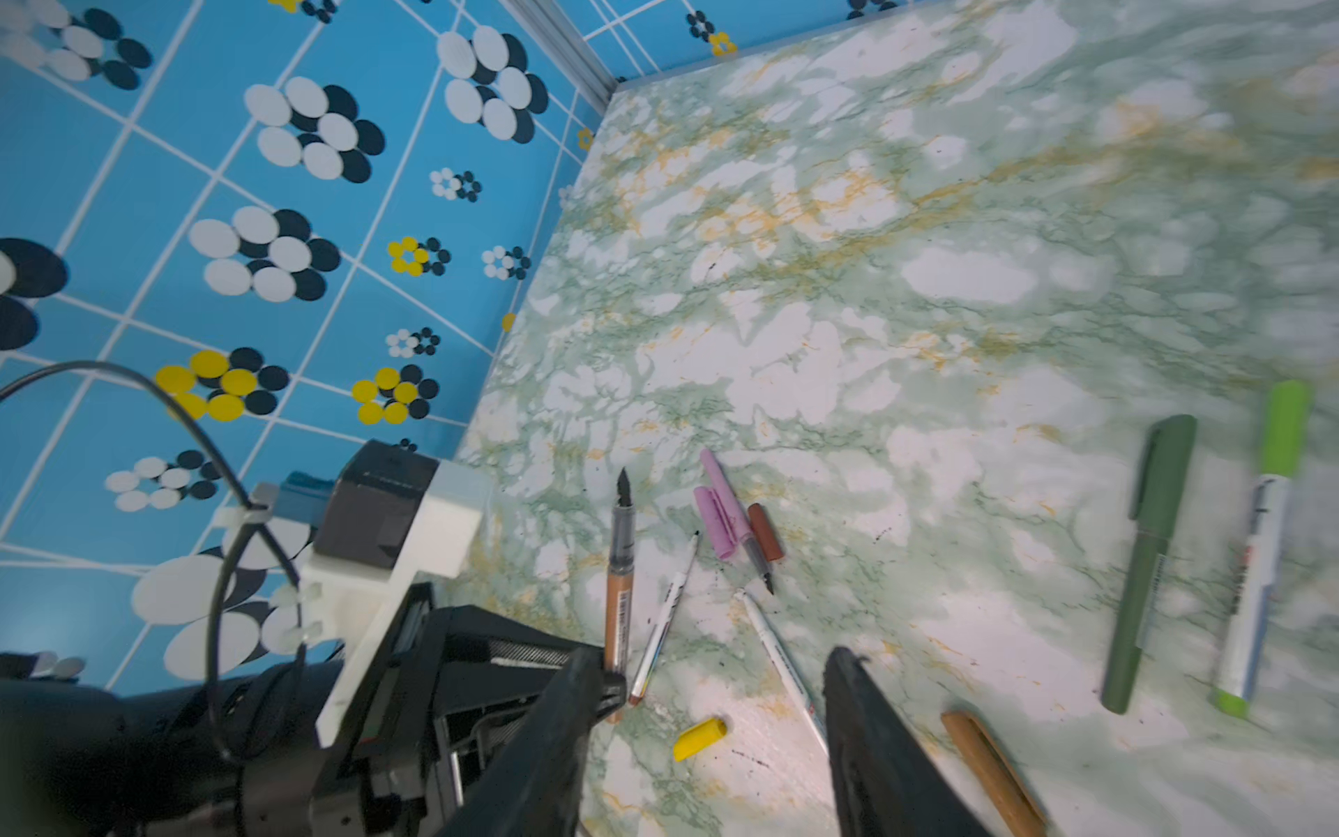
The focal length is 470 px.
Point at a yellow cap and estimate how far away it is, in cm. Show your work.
Pixel: (708, 730)
Opposite edges: (672, 752), (724, 723)
Span in pixels = √((724 − 672)² + (752 − 723)²) = 60 px
Physical span ≈ 4.3 cm
Depth = focal length × physical span ÷ span in pixels = 470 × 4.3 ÷ 60 = 33.7 cm
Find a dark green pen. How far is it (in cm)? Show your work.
Pixel: (1169, 443)
Opposite edges: (1108, 709), (1176, 415)
Span in pixels = √((1176 − 1108)² + (709 − 415)²) = 302 px
Physical span ≈ 13.8 cm
Depth = focal length × physical span ÷ span in pixels = 470 × 13.8 ÷ 302 = 21.5 cm
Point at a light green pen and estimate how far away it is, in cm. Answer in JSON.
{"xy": [1238, 655], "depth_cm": 20.0}
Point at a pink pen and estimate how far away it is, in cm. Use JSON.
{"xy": [736, 527], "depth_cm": 35.1}
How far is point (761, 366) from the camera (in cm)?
39.7
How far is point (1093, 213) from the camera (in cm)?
29.2
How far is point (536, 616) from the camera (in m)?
0.46
